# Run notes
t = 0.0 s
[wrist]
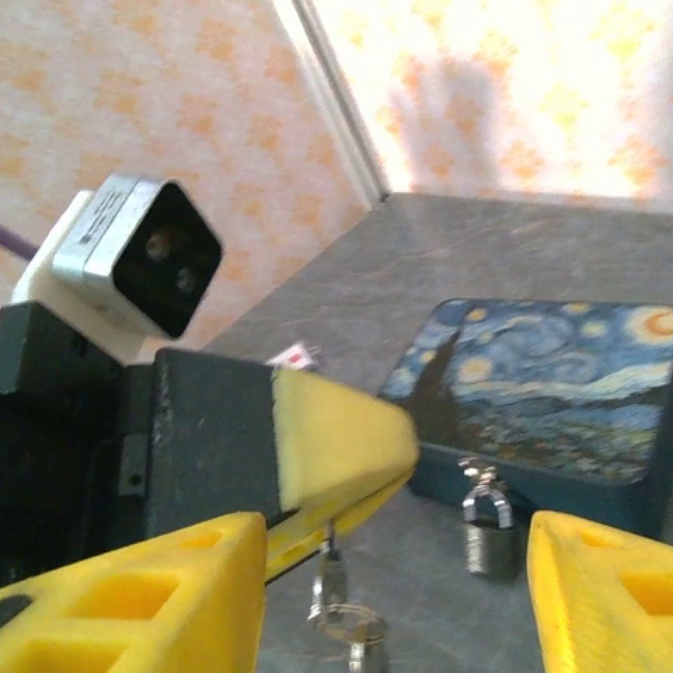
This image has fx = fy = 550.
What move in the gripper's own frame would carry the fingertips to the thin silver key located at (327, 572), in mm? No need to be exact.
Left by 17 millimeters, then down by 39 millimeters, then forward by 26 millimeters.
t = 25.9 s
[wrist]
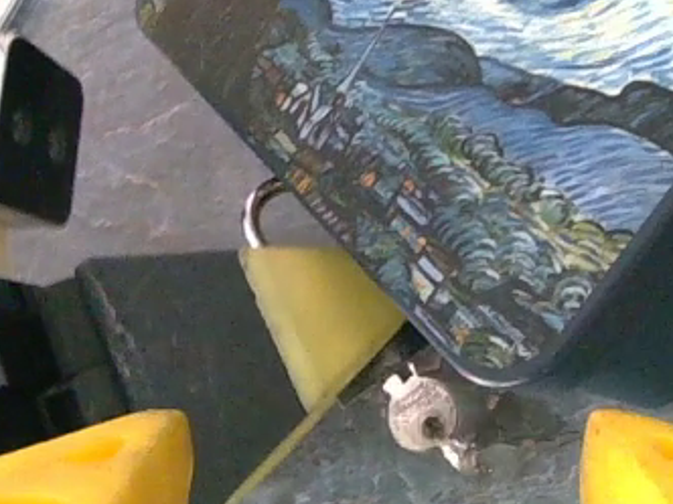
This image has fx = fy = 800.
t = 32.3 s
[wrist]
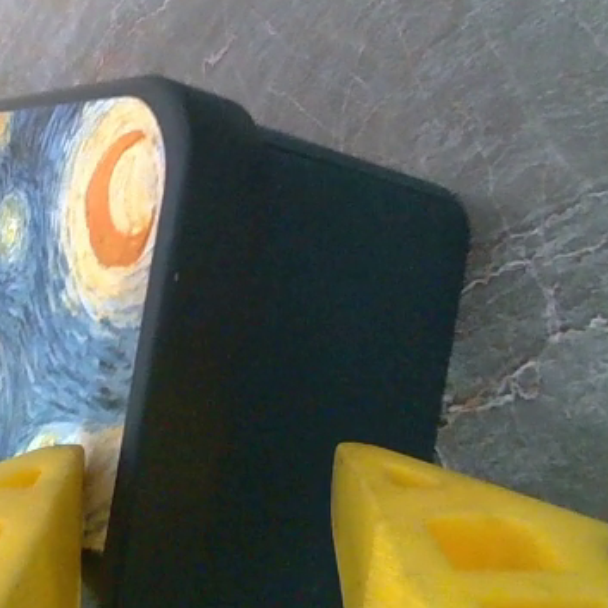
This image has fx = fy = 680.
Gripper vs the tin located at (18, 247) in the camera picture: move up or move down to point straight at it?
Up.
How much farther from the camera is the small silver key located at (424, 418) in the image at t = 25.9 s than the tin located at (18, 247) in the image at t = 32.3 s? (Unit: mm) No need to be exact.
58 millimeters.
